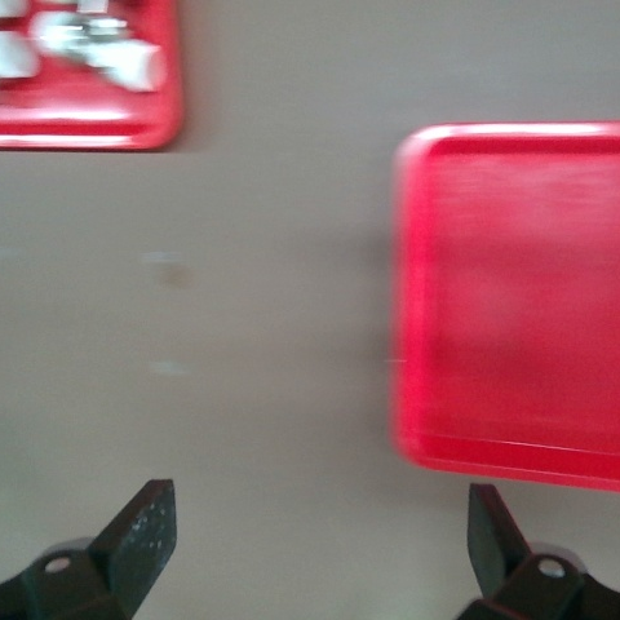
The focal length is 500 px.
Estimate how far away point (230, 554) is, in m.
0.646
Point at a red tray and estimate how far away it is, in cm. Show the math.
Position in the image: (567, 252)
Edges: (569, 484), (574, 123)
Apparent size = √((574 - 569)² + (484 - 123)²) = 361 px
Physical size ≈ 33.1 cm
Distance = focal length × physical size / apparent size = 500 × 33.1 / 361 = 45.8 cm
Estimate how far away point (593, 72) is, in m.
0.412
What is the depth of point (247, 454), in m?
0.597
